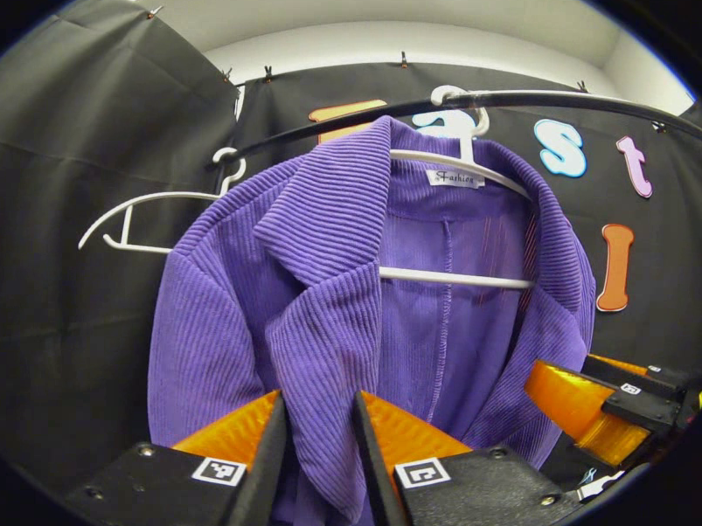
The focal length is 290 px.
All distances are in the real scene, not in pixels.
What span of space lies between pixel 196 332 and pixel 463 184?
0.701ft

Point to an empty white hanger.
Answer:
(144, 220)

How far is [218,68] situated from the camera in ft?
2.551

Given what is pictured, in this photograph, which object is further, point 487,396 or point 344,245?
point 487,396

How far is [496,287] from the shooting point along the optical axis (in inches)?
8.49

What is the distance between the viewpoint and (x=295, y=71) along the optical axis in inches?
34.50

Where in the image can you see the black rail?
[555, 102]

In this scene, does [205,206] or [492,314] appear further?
[205,206]

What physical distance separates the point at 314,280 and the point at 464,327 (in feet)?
0.502

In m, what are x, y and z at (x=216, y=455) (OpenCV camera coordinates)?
(-0.044, 0.076, 0.066)

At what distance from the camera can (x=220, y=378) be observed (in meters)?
0.130

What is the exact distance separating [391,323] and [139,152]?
0.686 m

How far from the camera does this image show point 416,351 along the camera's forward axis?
20.2cm

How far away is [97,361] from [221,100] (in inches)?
39.67

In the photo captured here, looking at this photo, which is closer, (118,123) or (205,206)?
(118,123)

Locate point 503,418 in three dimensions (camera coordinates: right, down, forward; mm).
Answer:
(131, 144, 173)

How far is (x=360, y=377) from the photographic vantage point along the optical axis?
13.0 centimetres

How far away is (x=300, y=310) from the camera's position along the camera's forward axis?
130 millimetres

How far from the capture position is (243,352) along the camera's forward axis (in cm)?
14.1

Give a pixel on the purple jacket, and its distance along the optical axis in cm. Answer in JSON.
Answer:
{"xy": [328, 294], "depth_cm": 12.9}
